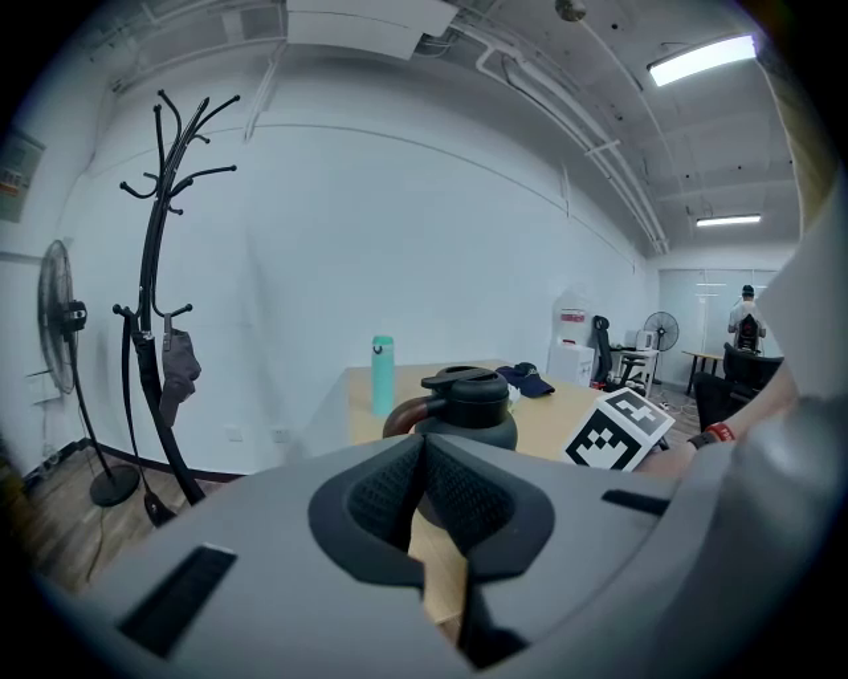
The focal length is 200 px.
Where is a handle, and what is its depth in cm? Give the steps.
Position in the image: (419, 409)
Opposite edges: (383, 432), (436, 396)
Span in the image = sqrt((436 - 383)**2 + (432 - 396)**2) = 64 px
True span ~ 6.7 cm
Distance = focal length * true span / span in the image = 200 * 6.7 / 64 = 20.9 cm
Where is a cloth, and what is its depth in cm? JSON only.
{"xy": [522, 375], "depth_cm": 80.4}
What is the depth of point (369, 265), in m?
1.046
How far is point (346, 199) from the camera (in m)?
0.945
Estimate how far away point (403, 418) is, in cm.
19.2
